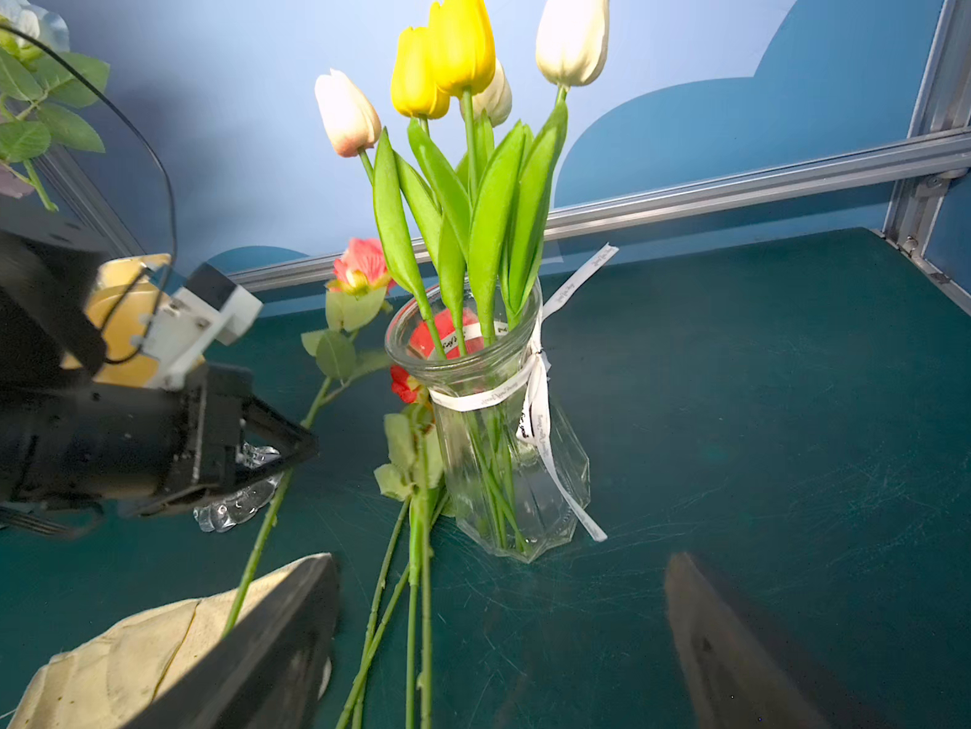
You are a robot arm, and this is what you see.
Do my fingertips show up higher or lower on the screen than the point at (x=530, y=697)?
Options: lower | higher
higher
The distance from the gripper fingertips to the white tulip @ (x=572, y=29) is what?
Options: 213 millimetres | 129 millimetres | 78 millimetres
213 millimetres
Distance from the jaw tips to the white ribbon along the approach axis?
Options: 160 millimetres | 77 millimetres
160 millimetres
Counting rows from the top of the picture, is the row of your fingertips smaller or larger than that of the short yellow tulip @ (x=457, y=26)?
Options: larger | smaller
larger
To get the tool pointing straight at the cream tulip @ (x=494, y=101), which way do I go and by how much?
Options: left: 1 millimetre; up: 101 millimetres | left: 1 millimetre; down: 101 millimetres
left: 1 millimetre; up: 101 millimetres
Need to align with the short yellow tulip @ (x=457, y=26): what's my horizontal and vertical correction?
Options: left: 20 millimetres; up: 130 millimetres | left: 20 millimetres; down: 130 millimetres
left: 20 millimetres; up: 130 millimetres
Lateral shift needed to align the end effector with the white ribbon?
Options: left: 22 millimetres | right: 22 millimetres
right: 22 millimetres
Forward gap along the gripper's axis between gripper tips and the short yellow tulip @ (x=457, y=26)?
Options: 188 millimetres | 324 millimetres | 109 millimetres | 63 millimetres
188 millimetres
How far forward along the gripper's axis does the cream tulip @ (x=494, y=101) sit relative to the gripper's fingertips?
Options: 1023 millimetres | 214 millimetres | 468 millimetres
214 millimetres
